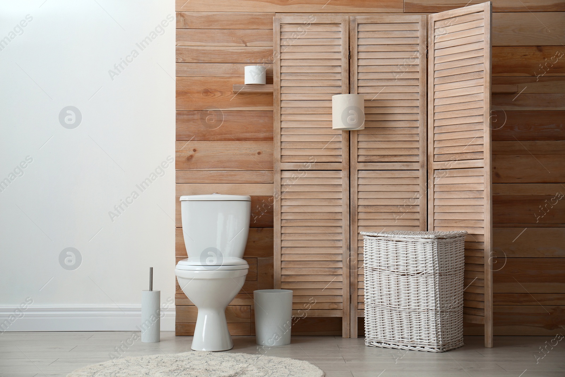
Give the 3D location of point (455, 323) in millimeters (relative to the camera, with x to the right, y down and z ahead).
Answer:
(850, 660, 2309)

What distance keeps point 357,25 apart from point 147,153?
139 centimetres

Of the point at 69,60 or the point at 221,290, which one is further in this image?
the point at 69,60

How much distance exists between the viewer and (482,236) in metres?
2.36

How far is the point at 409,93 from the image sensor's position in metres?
2.53

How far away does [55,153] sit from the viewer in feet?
9.00

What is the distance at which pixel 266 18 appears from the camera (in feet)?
8.71

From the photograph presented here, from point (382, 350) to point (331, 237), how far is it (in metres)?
0.62

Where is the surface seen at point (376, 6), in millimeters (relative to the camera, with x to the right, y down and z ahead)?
(531, -1025, 2652)

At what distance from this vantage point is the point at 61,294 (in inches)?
107

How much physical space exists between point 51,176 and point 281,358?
1702 mm

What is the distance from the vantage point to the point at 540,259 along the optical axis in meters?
2.61

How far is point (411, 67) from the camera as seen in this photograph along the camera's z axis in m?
2.52

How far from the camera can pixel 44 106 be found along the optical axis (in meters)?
2.75

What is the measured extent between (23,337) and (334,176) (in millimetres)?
1882

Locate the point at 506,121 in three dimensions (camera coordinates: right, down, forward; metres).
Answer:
(1.25, -0.38, 2.64)

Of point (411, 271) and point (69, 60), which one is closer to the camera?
point (411, 271)

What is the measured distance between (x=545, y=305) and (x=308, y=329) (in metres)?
1.32

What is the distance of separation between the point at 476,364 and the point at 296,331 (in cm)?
94

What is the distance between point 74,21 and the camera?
276 cm

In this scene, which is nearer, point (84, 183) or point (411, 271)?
point (411, 271)
